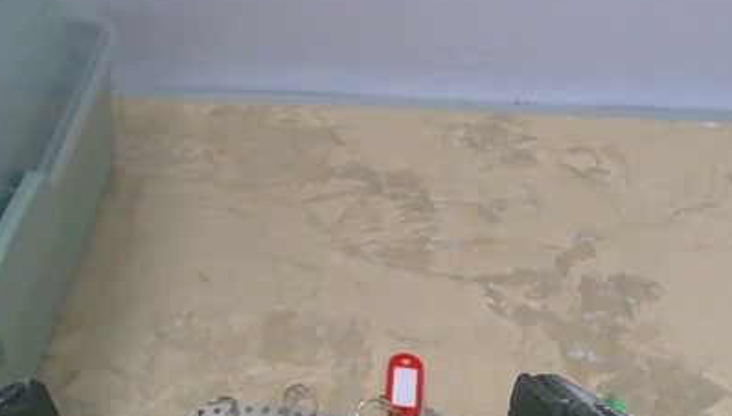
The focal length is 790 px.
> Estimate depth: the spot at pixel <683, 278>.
The camera sees the spot at pixel <683, 278> at a depth of 0.572 meters.
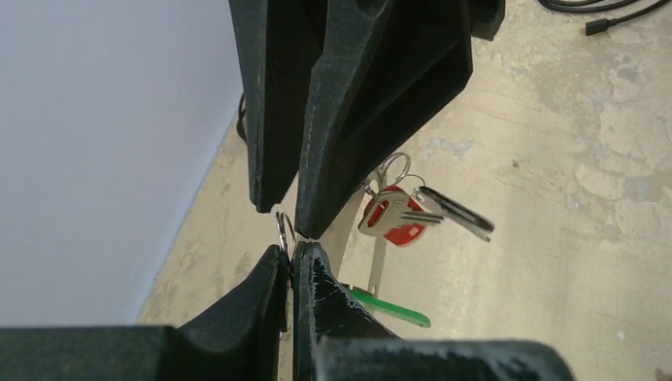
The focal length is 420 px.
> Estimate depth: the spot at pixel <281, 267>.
The camera sees the spot at pixel <281, 267> at a depth of 0.119 meters.
